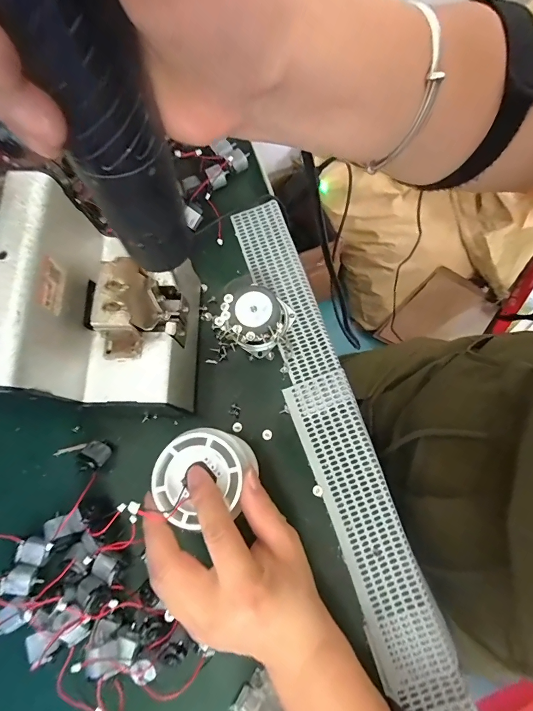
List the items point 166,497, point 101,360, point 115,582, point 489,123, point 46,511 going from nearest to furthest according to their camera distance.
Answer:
1. point 489,123
2. point 166,497
3. point 101,360
4. point 115,582
5. point 46,511

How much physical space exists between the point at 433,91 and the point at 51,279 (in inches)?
8.25

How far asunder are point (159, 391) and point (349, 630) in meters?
0.245

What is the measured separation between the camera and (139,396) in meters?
0.236

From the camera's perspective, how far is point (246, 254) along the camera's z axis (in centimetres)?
34.4

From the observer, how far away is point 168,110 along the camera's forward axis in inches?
4.85

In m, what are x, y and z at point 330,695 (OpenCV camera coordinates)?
(0.036, 0.194, 0.204)

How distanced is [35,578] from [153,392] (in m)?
0.184

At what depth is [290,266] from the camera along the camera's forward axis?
1.103 ft

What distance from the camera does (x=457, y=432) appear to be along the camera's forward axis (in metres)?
0.321

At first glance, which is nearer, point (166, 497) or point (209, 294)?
point (166, 497)

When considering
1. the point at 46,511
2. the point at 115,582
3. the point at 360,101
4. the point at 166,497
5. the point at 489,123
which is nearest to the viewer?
the point at 360,101

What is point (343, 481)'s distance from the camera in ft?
0.947

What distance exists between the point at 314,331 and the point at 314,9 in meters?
0.225

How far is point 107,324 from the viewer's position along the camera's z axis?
22.4cm

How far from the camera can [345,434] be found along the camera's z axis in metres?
0.296

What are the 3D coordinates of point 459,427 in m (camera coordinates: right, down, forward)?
(0.175, 0.065, 0.324)

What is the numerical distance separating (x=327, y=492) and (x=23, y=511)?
0.818 feet

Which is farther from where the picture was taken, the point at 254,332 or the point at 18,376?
the point at 254,332

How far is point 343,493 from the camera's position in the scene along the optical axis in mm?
286

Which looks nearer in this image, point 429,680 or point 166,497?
point 166,497

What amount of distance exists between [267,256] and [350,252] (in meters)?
0.632

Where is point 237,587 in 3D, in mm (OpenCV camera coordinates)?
(-15, 119, 184)
